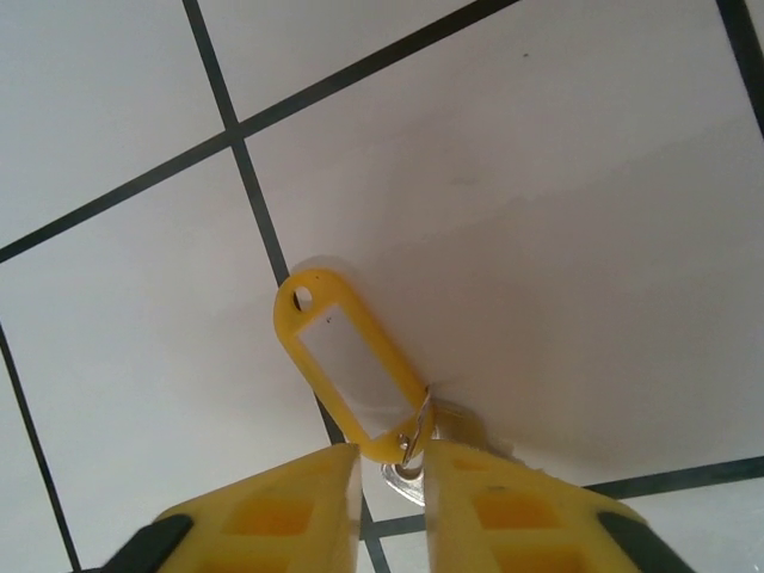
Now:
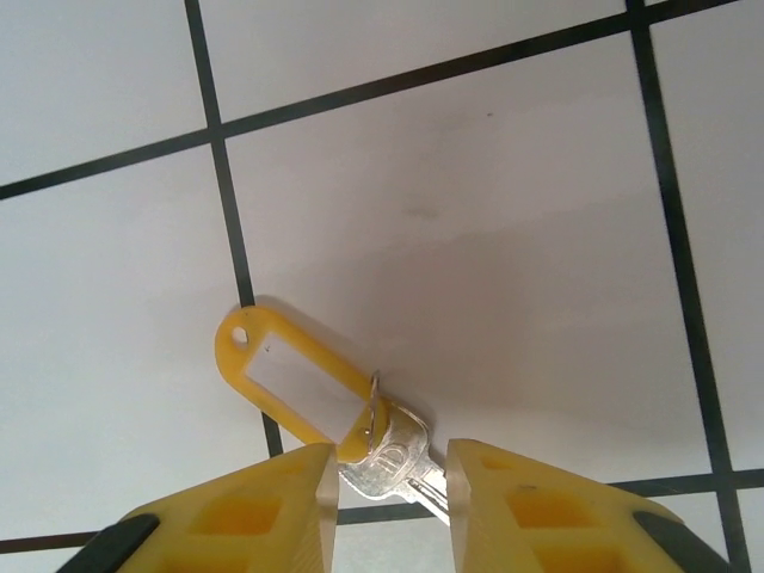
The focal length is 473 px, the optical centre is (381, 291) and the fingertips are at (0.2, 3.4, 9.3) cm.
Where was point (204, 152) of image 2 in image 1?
[226, 156]
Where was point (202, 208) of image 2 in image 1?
[236, 215]
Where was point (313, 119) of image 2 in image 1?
[327, 103]
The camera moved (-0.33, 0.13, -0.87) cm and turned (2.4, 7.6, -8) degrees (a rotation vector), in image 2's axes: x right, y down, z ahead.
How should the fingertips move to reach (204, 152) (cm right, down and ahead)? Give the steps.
Same point in image 1: (226, 156)
Lens distortion: small
With the camera's turn undone = (226, 156) rotated by (-2.4, -7.6, 8) degrees = (176, 145)
Disparity in x = 176 - 204 = -28 px
Pixels from centre = 176 - 381 = -205 px
Depth = (focal length · move right - pixels from centre · move ahead) / disparity = (473 · (-0.33) - (-205) · (-0.87)) / (-28) = (-156.09 - 178.35) / (-28) = -334.44 / (-28) = 11.9 cm
Right of the camera = (x - centre x) · depth / focal length = (204 - 381) · 11.9 / 473 = -4.5 cm
Down from the camera = (y - centre y) · depth / focal length = (152 - 291) · 11.9 / 473 = -3.5 cm
From the fingertips = (right, down, depth) - fingertips = (-4.5, -3.5, 11.9) - (0.2, 3.4, 9.3) = (-4.7, -6.9, 2.6) cm
If I closed now, would that point be between the fingertips? no
